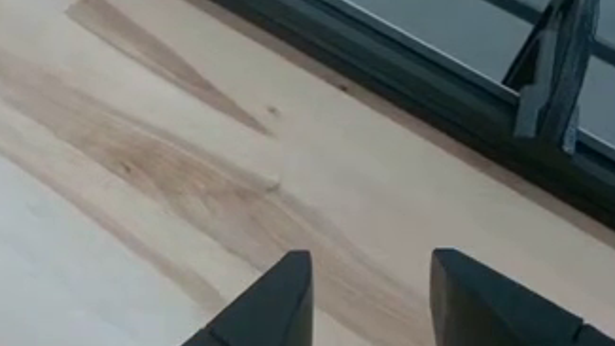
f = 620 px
**Question:** how far between pixel [534, 271] and pixel [190, 21]
I need it in centimetres. No need to be exact.
**Answer:** It comes to 17 centimeters.

**Question:** depth of pixel [69, 186]
I need it in centimetres. No need to be exact.
**Answer:** About 21 centimeters from the camera.

**Question:** How far off is pixel [146, 110] from pixel [366, 19] (centimetres)? No need to be exact.
**Answer:** About 10 centimeters.

**Question:** How far away does pixel [190, 21] sit from the point where this was shot (centimetres)? No need to be exact.
**Answer:** Roughly 27 centimeters.

**Question:** camera to pixel [116, 248] distance pls
I need it in centimetres. No need to be exact.
**Answer:** It's 20 centimeters away.

**Question:** How far off is pixel [69, 186] from pixel [116, 248] (centimetres)? No need to be exact.
**Answer:** Best guess: 3 centimeters.

